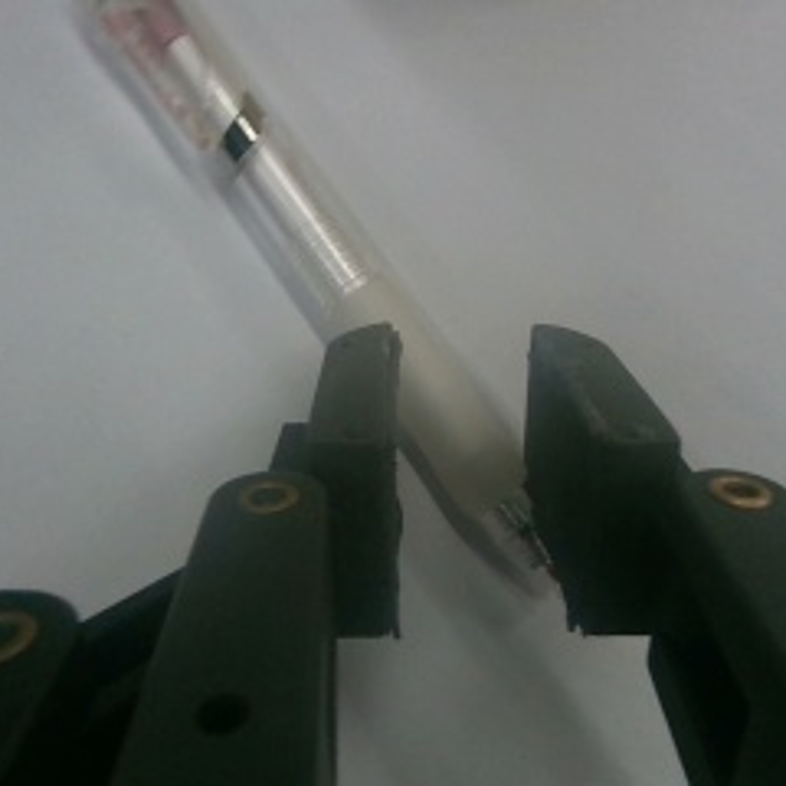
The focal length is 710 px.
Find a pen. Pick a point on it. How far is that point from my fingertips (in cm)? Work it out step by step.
Where the fingertips would meet: at (467, 434), depth ≈ 11.2 cm
Pen: at (456, 443), depth ≈ 9.9 cm
Ahead = object depth - fingertip depth = 9.9 - 11.2 = -1.3 cm
Right of the fingertips ≈ -0.3 cm
Down from the fingertips ≈ 0.1 cm
Straight-line distance = √(ahead² + right² + down²) = √((-1.3)² + (-0.3)² + 0.1²) = 1.3 cm
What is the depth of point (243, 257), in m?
0.120
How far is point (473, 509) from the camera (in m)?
0.100
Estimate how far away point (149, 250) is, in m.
0.118
